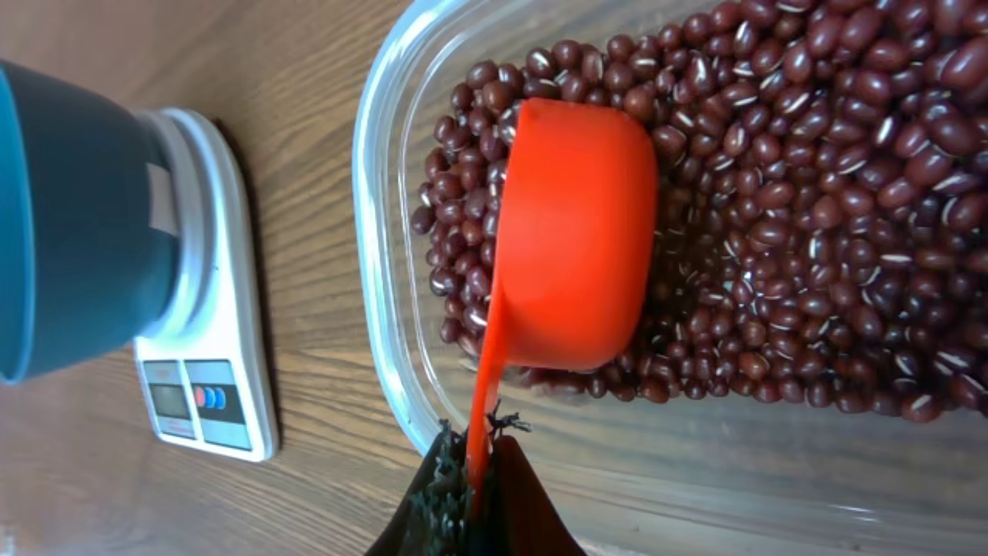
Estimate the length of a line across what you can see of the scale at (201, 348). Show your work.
True span ≈ 21.3 cm
Edge pixels: (168, 108), (214, 451)
Apparent span = √((214 - 168)² + (451 - 108)²) = 346 px
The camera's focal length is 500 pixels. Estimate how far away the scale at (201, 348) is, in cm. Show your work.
Depth = focal length · true span / apparent span = 500 · 21.3 / 346 = 30.8 cm
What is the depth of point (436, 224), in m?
0.129
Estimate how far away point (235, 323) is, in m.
0.276
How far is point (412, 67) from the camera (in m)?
0.114
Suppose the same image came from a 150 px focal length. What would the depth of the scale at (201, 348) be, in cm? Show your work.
Depth = focal length · true span / apparent span = 150 · 21.3 / 346 = 9.2 cm
